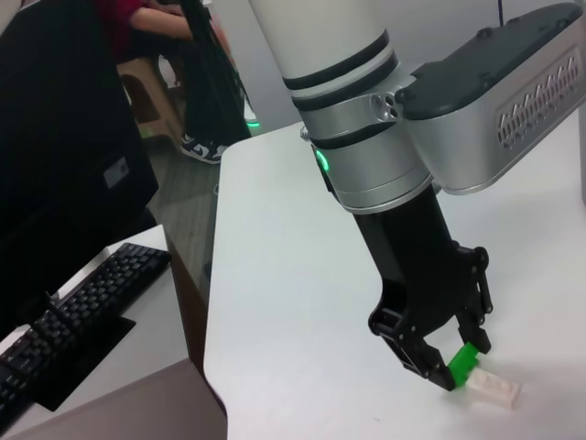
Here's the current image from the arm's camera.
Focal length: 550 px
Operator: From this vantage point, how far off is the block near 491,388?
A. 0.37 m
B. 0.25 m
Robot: A
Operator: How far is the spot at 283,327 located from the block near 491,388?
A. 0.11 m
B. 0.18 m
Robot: B
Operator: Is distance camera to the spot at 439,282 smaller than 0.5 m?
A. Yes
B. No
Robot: A
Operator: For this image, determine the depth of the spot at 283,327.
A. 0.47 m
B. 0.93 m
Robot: A
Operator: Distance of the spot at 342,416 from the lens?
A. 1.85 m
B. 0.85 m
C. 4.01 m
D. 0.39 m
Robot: D
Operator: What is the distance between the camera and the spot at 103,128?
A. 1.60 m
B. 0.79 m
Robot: B
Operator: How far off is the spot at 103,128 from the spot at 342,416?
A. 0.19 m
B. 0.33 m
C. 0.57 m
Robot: C
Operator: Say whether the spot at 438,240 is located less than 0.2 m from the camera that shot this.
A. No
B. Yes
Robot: A
